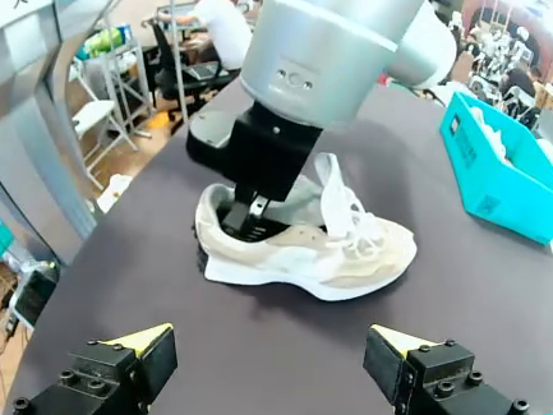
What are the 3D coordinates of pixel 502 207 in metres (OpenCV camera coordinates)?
(0.461, -0.014, 0.407)

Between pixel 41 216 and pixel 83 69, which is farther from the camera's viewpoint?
pixel 83 69

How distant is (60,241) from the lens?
0.587 metres

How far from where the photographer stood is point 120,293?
1.019 ft

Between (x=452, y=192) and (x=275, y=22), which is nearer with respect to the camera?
(x=275, y=22)

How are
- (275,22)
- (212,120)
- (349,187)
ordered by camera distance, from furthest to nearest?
(349,187), (212,120), (275,22)

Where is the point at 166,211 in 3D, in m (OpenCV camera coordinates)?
(-0.178, 0.004, 0.411)

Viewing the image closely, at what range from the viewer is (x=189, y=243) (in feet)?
1.226

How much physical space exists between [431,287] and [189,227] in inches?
14.83

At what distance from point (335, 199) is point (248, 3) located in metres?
4.645

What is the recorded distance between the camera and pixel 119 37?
1442 mm

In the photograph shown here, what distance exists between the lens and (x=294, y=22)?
0.129 meters

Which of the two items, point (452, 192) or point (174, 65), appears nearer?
point (452, 192)

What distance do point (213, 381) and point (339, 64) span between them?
31.7 centimetres

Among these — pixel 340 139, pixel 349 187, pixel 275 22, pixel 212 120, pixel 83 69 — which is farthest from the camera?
pixel 83 69

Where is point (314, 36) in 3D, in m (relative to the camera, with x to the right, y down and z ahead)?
(0.022, -0.098, 0.130)

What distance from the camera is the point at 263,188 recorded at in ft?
0.768

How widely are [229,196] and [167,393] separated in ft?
0.841

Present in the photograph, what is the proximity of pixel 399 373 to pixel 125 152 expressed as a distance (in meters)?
2.075

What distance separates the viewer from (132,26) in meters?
2.067

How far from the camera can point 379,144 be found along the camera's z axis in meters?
0.579

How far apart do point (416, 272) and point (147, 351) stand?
1.263 feet

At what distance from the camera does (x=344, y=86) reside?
0.498 feet
